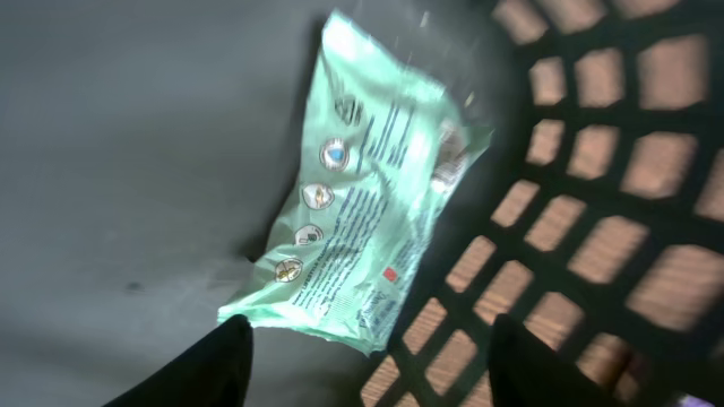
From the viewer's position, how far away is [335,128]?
0.140 meters

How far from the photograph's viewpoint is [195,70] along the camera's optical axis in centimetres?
14.1

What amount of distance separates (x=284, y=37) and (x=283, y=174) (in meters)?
0.055

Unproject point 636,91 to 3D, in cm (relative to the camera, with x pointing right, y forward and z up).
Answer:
(8.6, 11.4, 3.6)

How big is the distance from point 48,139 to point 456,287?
0.174 metres

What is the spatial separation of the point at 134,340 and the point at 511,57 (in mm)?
209

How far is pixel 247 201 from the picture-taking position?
6.34 inches

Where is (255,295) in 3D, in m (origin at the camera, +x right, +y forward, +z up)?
(-0.044, 0.149, -0.037)

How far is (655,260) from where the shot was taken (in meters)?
0.107

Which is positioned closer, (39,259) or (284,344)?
(39,259)

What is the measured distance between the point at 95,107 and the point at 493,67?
16.0 cm

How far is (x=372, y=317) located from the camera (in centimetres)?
16.1

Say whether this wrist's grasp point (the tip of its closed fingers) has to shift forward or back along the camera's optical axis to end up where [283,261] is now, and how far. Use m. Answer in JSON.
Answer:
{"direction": "forward", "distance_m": 0.056}

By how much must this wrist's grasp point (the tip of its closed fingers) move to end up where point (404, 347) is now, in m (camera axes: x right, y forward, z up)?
(0.020, 0.078, -0.034)

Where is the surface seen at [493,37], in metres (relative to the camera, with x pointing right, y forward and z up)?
(0.053, 0.150, 0.068)

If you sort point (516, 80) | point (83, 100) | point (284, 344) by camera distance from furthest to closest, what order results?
point (284, 344) > point (516, 80) > point (83, 100)

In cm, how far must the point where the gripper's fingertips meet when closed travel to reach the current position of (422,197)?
6.6

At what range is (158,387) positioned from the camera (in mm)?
61

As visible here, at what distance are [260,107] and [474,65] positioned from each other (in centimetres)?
9.4

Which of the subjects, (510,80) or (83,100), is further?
(510,80)

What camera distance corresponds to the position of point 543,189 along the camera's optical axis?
15.0 centimetres

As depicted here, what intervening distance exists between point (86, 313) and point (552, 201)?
20.3 centimetres

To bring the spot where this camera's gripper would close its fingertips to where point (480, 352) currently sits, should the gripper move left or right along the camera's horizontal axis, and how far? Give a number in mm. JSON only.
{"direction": "right", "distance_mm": 28}

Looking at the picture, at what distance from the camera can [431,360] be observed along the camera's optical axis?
158 millimetres

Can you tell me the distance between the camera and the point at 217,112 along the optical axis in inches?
5.80

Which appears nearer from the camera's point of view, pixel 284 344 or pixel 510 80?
pixel 510 80

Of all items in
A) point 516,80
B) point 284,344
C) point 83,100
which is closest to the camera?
point 83,100
